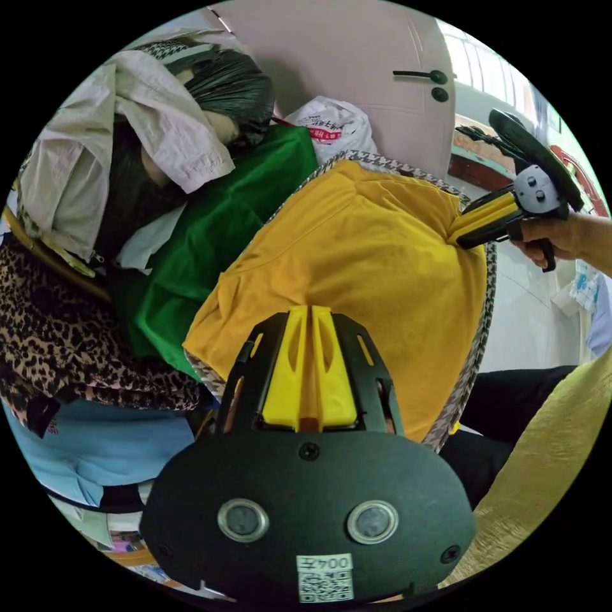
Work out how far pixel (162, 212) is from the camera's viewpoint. 31.3 centimetres
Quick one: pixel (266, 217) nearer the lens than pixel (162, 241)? no
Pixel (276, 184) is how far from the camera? 43.8 centimetres
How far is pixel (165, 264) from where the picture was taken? 32.5 centimetres
